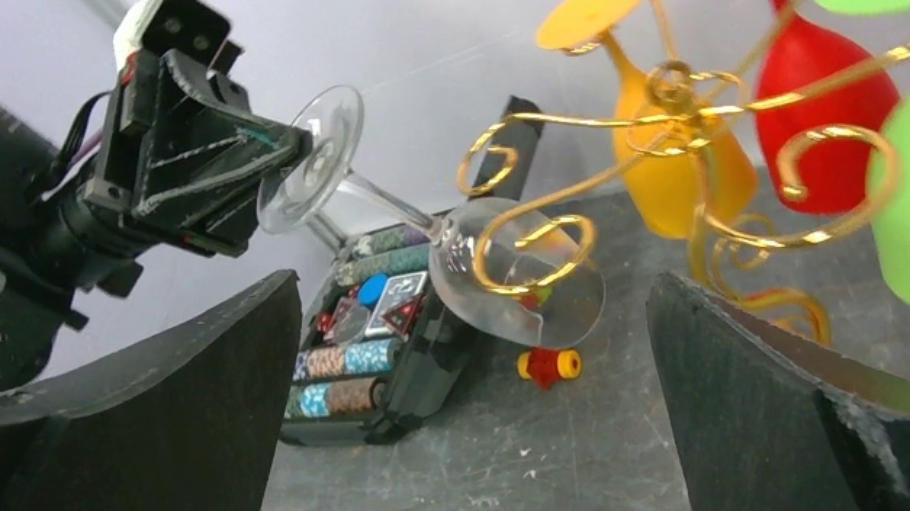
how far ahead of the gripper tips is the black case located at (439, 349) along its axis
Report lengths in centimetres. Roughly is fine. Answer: Around 15 centimetres to go.
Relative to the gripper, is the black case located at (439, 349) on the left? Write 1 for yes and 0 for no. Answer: 1
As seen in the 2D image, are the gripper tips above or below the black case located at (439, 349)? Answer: The gripper tips appear above the black case located at (439, 349) in the 2D image.
